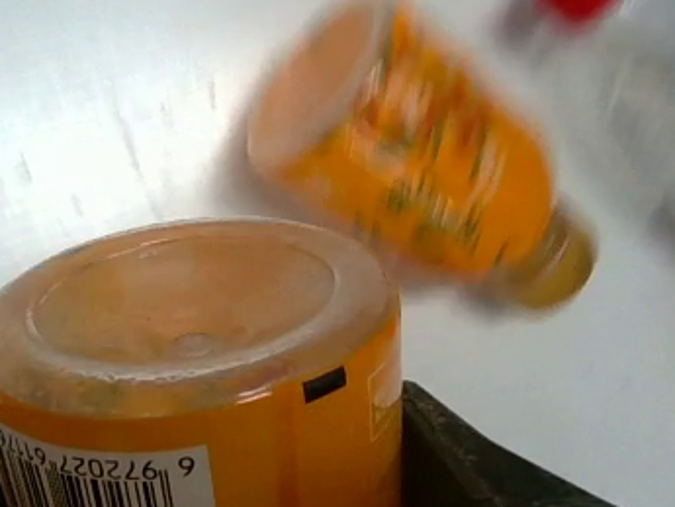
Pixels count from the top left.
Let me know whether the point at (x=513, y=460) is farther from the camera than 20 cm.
No.
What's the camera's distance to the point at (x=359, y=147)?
Roughly 20.5 cm.
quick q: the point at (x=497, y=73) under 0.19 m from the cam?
No.
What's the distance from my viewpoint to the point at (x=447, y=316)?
Roughly 29.0 cm.
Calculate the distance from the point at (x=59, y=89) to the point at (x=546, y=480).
Approximately 20.3 cm.
